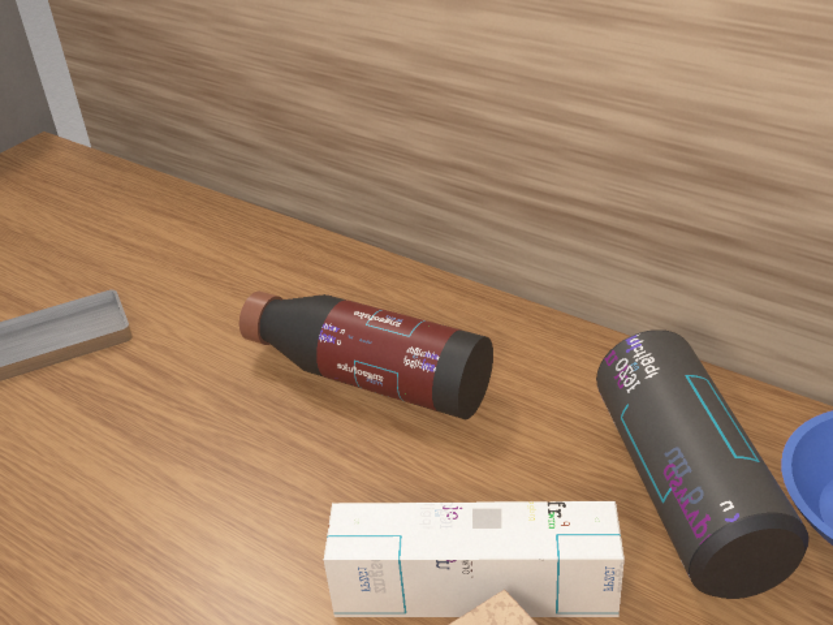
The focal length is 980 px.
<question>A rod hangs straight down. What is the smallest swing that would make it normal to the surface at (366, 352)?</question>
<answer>roughly 52 deg</answer>
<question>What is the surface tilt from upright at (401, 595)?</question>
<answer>roughly 0 deg</answer>
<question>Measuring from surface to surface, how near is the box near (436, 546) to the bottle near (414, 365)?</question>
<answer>roughly 3.2 inches</answer>
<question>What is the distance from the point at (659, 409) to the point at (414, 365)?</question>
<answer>roughly 5.1 inches</answer>
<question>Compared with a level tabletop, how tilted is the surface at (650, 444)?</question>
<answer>roughly 59 deg</answer>
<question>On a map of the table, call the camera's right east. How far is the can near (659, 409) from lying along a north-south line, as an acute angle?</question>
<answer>roughly 7 deg</answer>
